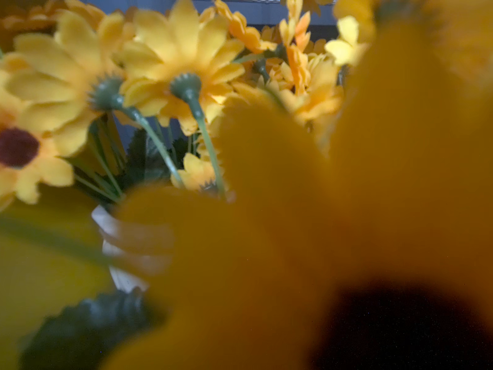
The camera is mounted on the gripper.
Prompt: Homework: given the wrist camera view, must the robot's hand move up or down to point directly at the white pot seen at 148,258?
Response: up

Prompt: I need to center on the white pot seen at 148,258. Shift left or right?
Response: left

